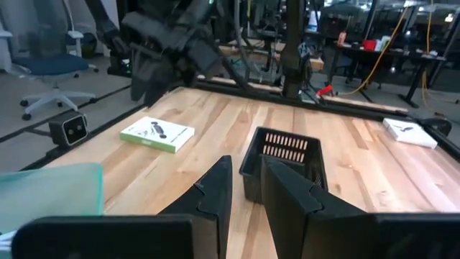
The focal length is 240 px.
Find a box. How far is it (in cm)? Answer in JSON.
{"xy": [152, 132], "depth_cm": 44.8}
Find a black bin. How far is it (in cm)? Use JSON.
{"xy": [295, 148], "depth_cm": 42.1}
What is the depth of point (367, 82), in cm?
374.5
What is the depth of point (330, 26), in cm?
364.9
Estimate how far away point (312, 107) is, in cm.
70.3
